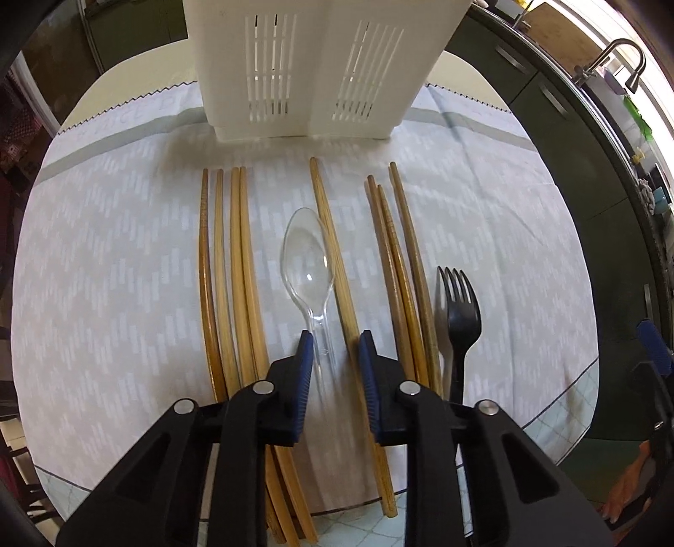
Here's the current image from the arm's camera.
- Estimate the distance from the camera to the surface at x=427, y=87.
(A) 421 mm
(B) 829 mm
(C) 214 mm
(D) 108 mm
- (C)
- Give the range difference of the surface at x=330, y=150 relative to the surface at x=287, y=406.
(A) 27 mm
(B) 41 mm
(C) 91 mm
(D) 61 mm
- (C)
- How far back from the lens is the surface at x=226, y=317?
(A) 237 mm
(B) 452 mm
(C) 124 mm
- (C)
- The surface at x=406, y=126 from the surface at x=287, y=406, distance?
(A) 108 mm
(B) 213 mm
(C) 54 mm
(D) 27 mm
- (B)
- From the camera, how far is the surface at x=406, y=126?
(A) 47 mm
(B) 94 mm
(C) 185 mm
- (C)
